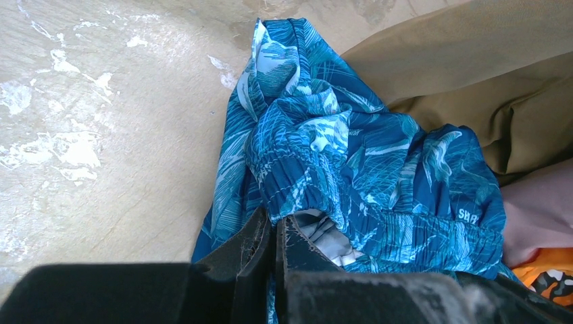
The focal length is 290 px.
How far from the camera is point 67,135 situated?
0.194 m

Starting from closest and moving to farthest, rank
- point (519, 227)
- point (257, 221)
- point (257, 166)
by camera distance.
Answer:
point (257, 221) → point (257, 166) → point (519, 227)

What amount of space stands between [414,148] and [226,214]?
18.5cm

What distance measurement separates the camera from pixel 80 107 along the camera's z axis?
0.197m

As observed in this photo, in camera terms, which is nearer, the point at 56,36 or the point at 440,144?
the point at 56,36

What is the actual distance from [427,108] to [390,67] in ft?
0.461

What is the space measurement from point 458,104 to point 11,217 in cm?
39.9

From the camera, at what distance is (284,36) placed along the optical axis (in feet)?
0.565

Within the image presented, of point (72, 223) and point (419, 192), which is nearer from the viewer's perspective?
point (72, 223)

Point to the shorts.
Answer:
(351, 155)

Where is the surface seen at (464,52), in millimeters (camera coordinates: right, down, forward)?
(94, -61, 156)

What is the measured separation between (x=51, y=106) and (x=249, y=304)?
21.1 cm

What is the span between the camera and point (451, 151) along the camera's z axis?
0.855ft

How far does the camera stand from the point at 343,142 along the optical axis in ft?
0.565

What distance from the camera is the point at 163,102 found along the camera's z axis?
221mm

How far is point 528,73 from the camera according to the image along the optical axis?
11.17 inches

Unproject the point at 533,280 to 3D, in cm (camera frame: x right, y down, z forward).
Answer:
(27.6, 13.2, 32.7)

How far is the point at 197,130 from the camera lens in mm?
232
